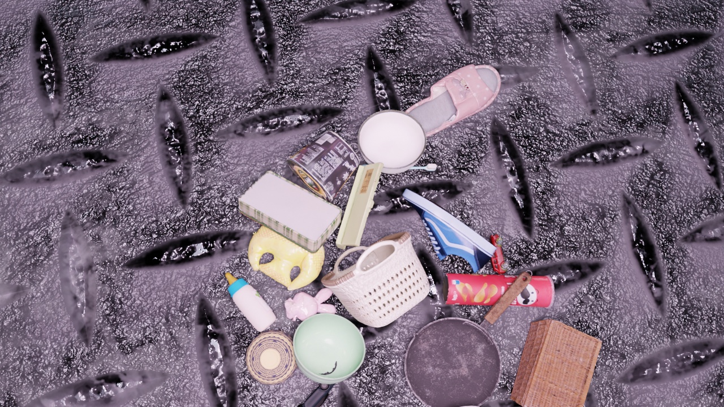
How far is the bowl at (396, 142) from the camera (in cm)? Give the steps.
Edge pixels: (357, 141), (426, 141)
True size ~ 15.6 cm
Size in pixels = 426 - 357 = 69 px
Focal length ~ 520 px
Depth = focal length * true size / size in pixels = 520 * 15.6 / 69 = 117.6 cm
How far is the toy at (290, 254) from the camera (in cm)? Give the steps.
Edge pixels: (248, 247), (320, 272)
True size ~ 16.6 cm
Size in pixels = sqrt((320 - 248)**2 + (272 - 247)**2) = 76 px
Depth = focal length * true size / size in pixels = 520 * 16.6 / 76 = 113.6 cm
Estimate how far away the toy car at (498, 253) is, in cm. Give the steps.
Edge pixels: (493, 234), (501, 274)
True size ~ 9.2 cm
Size in pixels = sqrt((501 - 493)**2 + (274 - 234)**2) = 41 px
Depth = focal length * true size / size in pixels = 520 * 9.2 / 41 = 116.7 cm
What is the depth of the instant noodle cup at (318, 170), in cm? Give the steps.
Edge pixels: (289, 156), (333, 200)
True size ~ 13.5 cm
Size in pixels = sqrt((333 - 289)**2 + (200 - 156)**2) = 62 px
Depth = focal length * true size / size in pixels = 520 * 13.5 / 62 = 113.2 cm
